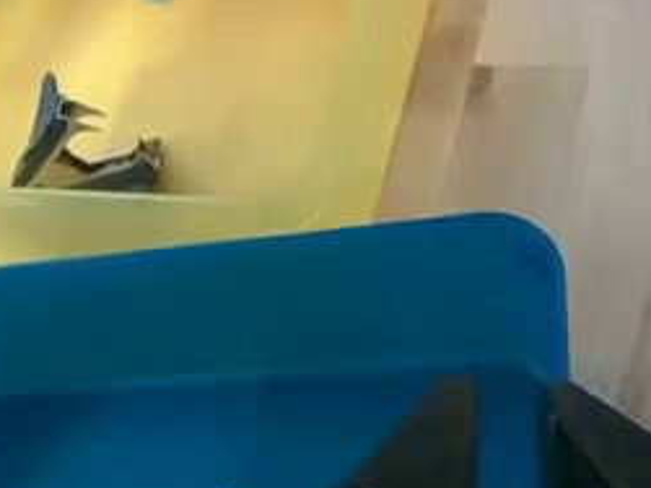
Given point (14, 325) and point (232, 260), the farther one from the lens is point (14, 325).
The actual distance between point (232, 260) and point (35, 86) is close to 7.5 inches.
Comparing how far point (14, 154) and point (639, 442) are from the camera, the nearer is point (639, 442).
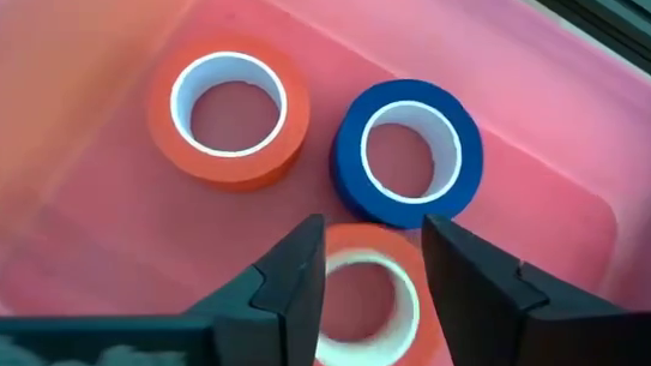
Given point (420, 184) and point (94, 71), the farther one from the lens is point (420, 184).
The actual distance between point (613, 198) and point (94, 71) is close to 9.9 inches.
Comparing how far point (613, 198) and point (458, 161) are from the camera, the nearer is point (458, 161).
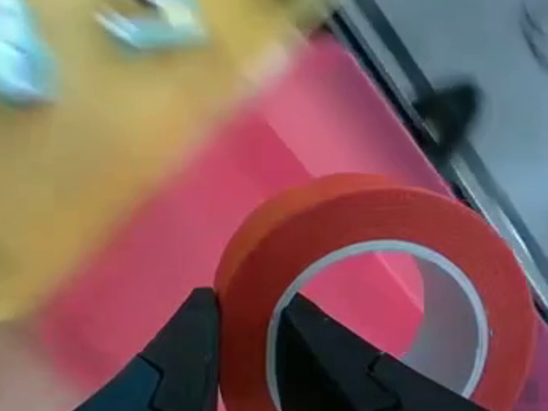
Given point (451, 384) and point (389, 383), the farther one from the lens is point (451, 384).
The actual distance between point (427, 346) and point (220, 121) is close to 7.4 inches.
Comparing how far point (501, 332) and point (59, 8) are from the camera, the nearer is point (501, 332).
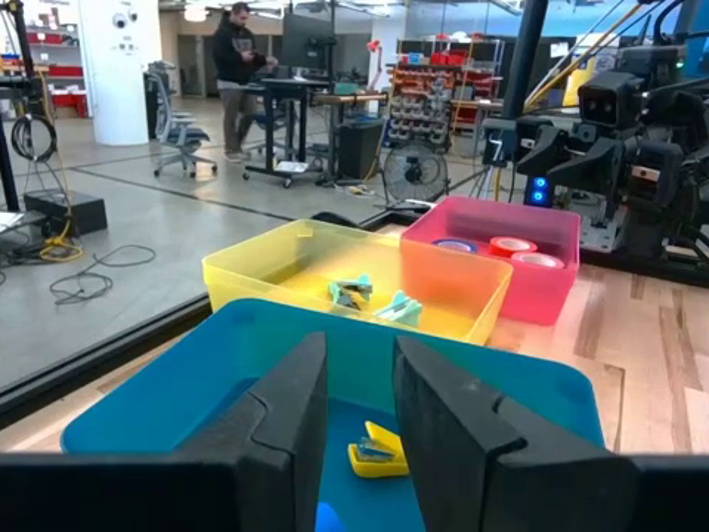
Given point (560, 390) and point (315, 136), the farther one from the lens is point (315, 136).
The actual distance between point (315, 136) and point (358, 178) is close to 30.2 inches.
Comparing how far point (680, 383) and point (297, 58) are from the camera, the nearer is point (680, 383).
